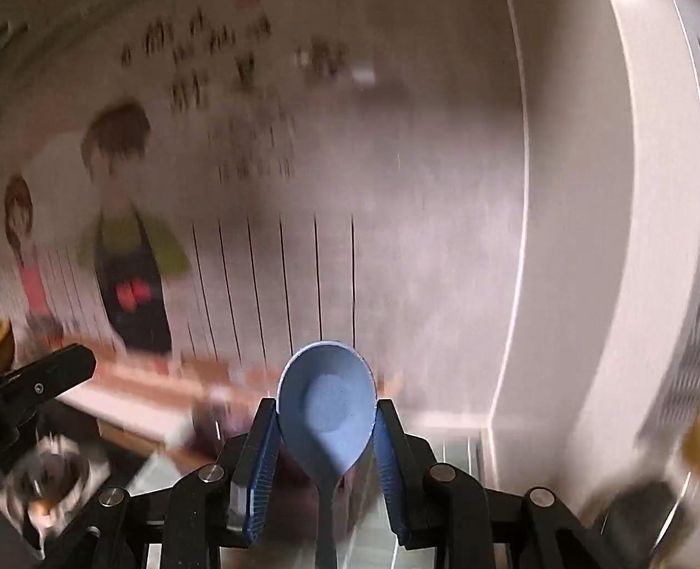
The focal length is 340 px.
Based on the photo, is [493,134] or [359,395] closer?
[359,395]

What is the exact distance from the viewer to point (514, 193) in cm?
31.4

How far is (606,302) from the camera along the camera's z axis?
15.5 centimetres

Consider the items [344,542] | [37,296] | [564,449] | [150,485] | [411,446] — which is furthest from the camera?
[37,296]

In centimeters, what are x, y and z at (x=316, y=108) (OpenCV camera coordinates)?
(-3.2, -18.8, 32.5)

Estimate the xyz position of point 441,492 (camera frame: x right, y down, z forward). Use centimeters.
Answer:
(2.3, 4.9, 6.9)

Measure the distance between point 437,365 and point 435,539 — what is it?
0.346 metres

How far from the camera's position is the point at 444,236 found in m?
0.346

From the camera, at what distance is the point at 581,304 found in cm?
19.0

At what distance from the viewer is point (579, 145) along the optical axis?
182mm

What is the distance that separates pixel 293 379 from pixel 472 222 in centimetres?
28.6

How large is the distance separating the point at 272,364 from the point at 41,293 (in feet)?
1.959

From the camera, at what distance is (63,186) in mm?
422

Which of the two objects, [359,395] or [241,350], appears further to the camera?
[241,350]

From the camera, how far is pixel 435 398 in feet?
1.348

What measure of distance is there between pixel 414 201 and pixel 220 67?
27.6 cm

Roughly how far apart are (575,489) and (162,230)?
1.766 feet

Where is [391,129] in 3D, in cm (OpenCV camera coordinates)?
(4.4, -15.8, 32.0)

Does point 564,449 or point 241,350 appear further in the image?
point 241,350

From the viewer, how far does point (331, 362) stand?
0.361ft

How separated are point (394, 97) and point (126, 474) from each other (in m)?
0.588

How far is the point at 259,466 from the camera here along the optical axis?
0.078 metres

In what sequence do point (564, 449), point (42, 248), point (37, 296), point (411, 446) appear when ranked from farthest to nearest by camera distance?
point (37, 296), point (42, 248), point (564, 449), point (411, 446)
